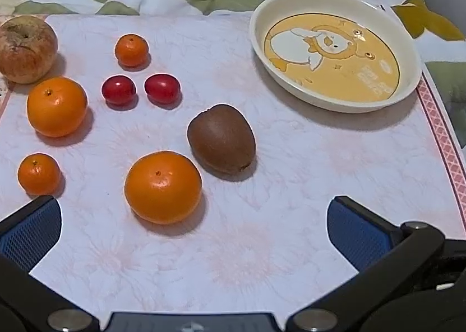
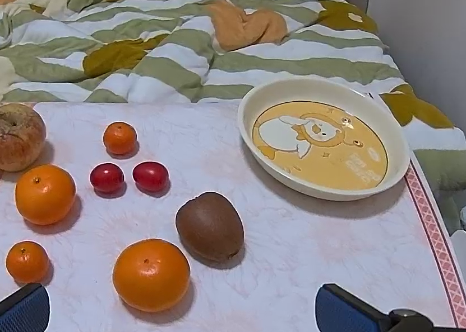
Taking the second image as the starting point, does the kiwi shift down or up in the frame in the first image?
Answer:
up
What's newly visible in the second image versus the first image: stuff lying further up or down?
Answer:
up
